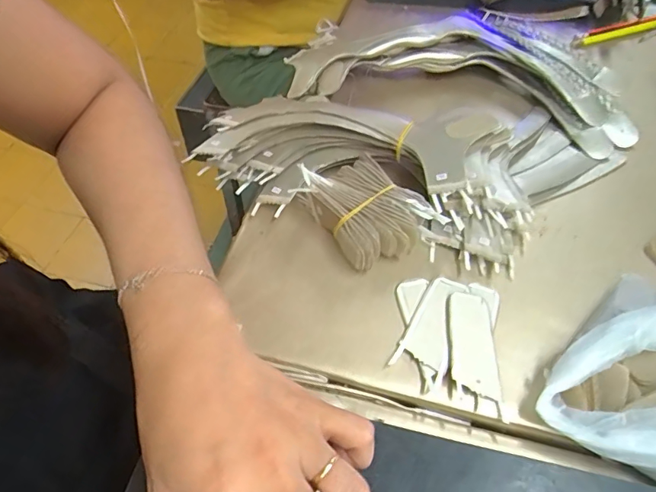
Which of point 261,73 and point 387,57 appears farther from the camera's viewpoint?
point 261,73

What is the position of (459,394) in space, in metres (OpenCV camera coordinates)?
(0.081, 0.092, 0.294)

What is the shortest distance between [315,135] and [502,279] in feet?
0.618

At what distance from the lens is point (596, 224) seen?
37.7 centimetres

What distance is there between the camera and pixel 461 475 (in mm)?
252

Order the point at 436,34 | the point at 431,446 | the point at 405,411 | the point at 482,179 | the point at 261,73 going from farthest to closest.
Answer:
the point at 261,73, the point at 436,34, the point at 482,179, the point at 405,411, the point at 431,446

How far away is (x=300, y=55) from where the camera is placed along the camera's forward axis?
515 mm

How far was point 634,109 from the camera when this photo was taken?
460mm

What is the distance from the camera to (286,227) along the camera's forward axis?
37.7 centimetres

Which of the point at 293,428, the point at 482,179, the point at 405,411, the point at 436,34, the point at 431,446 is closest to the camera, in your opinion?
the point at 293,428

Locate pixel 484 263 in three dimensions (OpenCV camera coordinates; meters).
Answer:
(0.115, 0.013, 0.348)

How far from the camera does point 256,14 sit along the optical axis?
67.9cm

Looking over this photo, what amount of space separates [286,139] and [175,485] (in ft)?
0.906

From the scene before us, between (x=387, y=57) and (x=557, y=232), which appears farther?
(x=387, y=57)

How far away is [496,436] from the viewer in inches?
11.36

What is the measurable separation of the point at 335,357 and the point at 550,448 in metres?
0.139

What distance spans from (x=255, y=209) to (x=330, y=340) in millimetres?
129

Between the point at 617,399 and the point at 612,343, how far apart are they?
35mm

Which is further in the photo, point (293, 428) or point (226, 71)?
point (226, 71)

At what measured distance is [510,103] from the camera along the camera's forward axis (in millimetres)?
489

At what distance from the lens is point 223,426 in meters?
0.204

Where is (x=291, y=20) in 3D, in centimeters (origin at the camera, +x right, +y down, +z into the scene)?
(-5.2, -32.2, 67.6)

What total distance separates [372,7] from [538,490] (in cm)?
58.2
